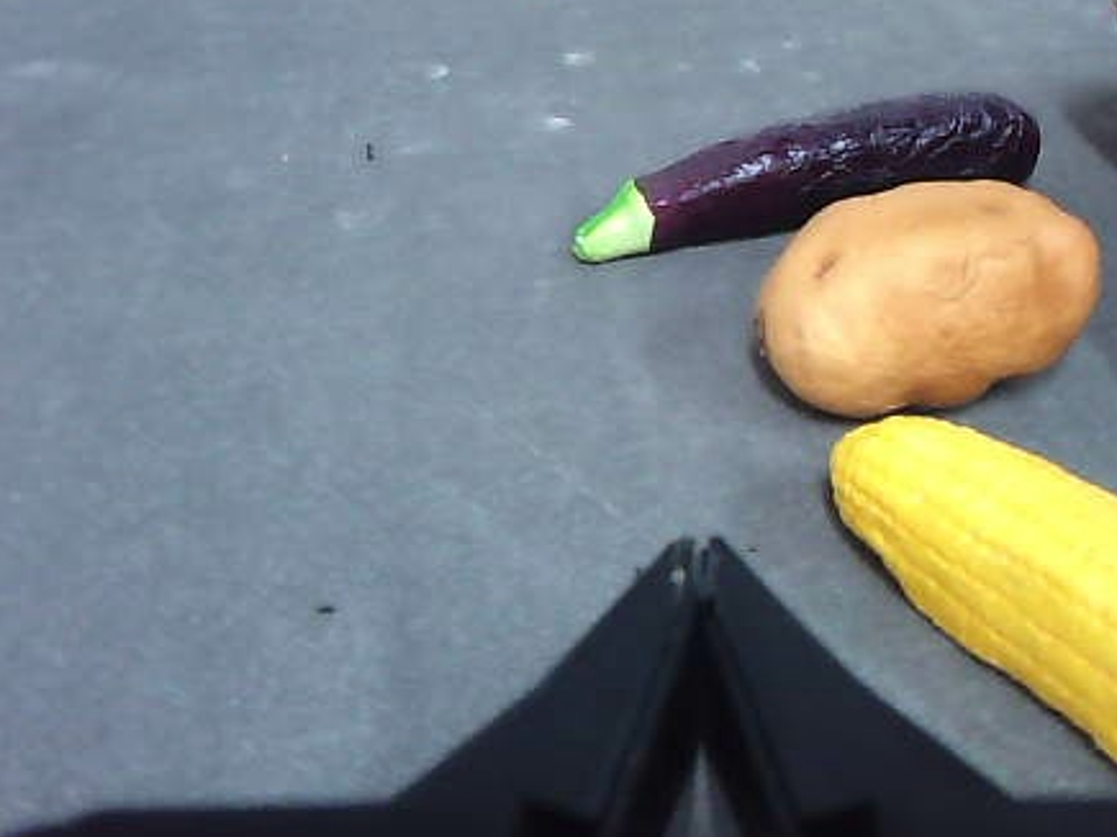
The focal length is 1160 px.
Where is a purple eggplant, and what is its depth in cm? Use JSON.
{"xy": [761, 183], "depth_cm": 39.3}
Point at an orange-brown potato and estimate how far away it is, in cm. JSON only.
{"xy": [920, 293], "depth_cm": 29.7}
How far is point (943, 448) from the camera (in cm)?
26.1
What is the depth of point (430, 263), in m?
0.396
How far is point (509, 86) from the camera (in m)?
0.520
